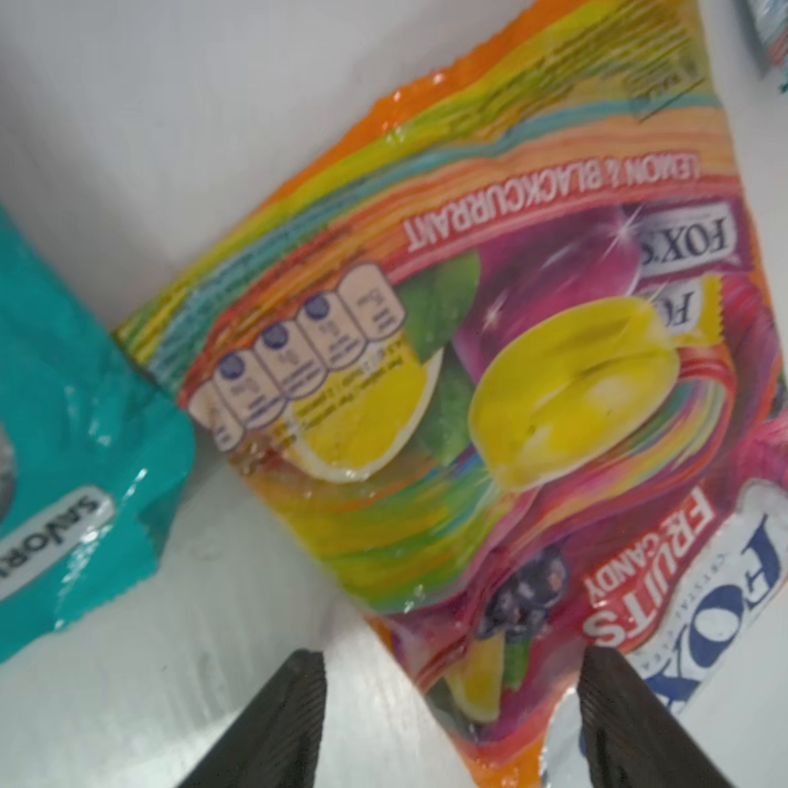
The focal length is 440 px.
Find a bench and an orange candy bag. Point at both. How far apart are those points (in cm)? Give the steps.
Bench: at (241, 137), depth: about 8.1 cm
Orange candy bag: at (514, 381), depth: about 9.0 cm
Difference in the image plane: about 6.7 cm
Depth difference = 9.0 - 8.1 = 0.9 cm
Distance = sqrt(difference in the image plane^2 + depth difference^2) = sqrt(6.7^2 + 0.9^2) = 6.8 cm
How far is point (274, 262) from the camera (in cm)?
8.1
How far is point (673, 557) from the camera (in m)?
0.10
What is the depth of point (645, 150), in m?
0.09
